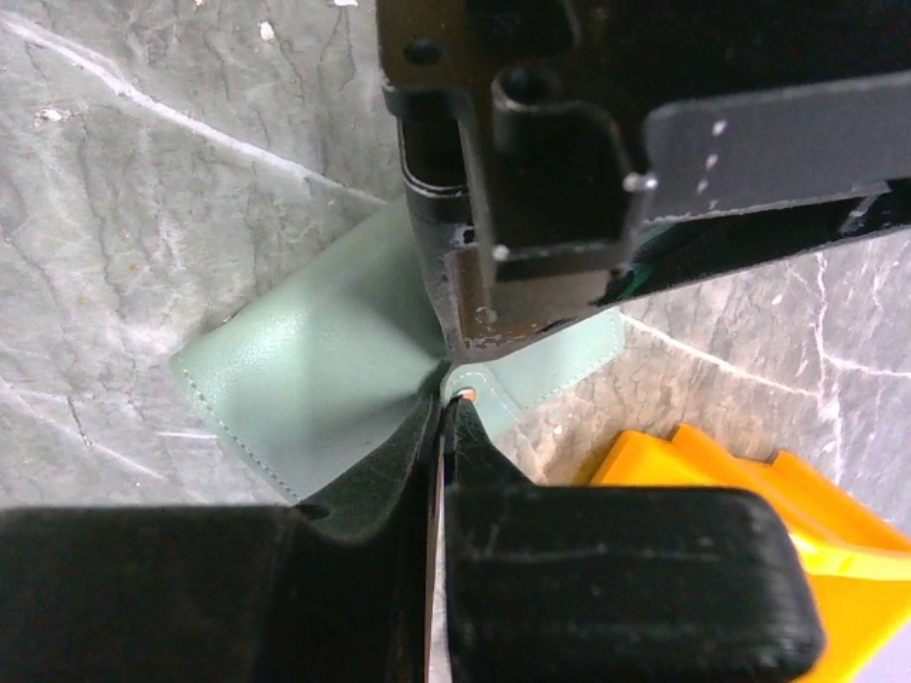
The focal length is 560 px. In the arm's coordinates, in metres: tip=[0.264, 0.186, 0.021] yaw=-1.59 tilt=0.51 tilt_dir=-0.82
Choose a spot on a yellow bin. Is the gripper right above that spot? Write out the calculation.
Yellow bin: at (856, 558)
Spot straight below the gripper: (442, 381)
Error right in the picture ~ 0.125 m
Error up in the picture ~ -0.067 m
Picture right, in the arm's axes = (cos(yaw), sin(yaw)) = (cos(-1.59), sin(-1.59)) = (-0.019, -1.000)
Picture up, in the arm's axes = (-sin(yaw), cos(yaw)) = (1.000, -0.019)
Move = error right * picture right + error up * picture up = 0.125 * (-0.019, -1.000) + (-0.067) * (1.000, -0.019) = (-0.069, -0.124) m
New position = tip + move = (0.264, 0.186) + (-0.069, -0.124) = (0.195, 0.062) m
Distance to move = sqrt((-0.069)**2 + (-0.124)**2) = 0.142 m
Lined up (within 0.02 m)? 0.142 >= 0.02, so no
